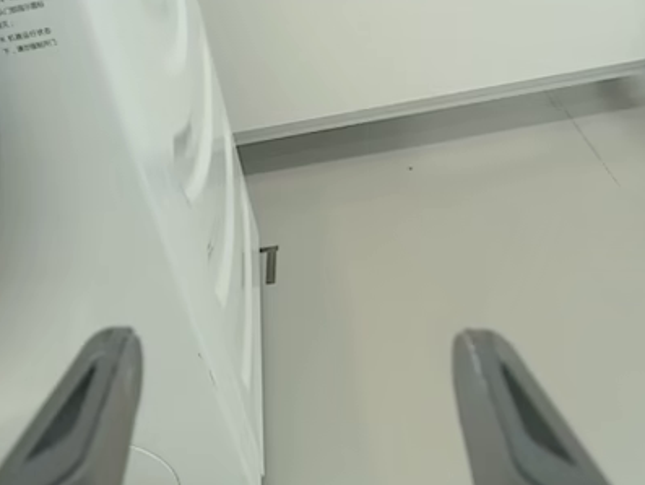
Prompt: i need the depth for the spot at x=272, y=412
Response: 31.5 in

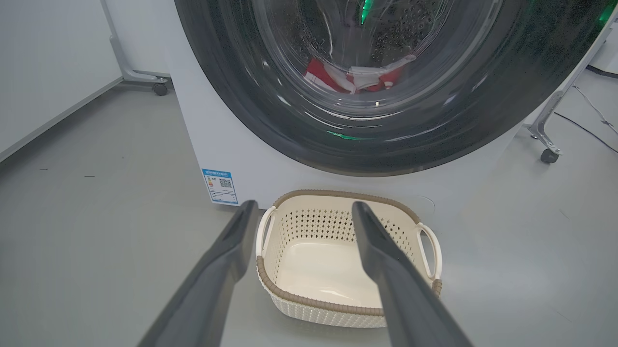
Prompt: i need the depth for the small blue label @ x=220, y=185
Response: 21.7 in

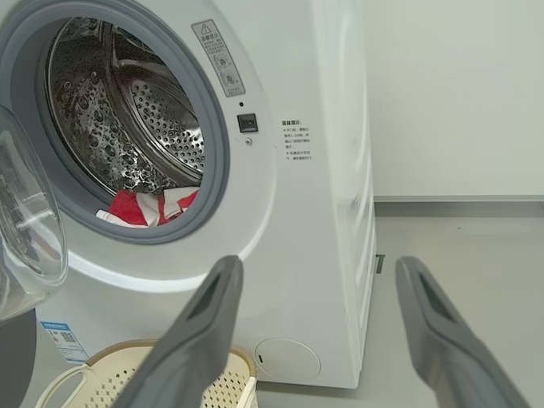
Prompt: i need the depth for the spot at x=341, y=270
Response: 20.4 in

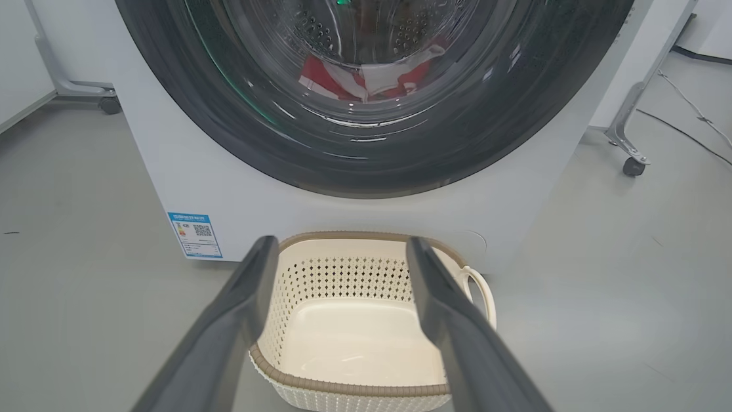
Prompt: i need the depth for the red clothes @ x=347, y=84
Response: 17.2 in

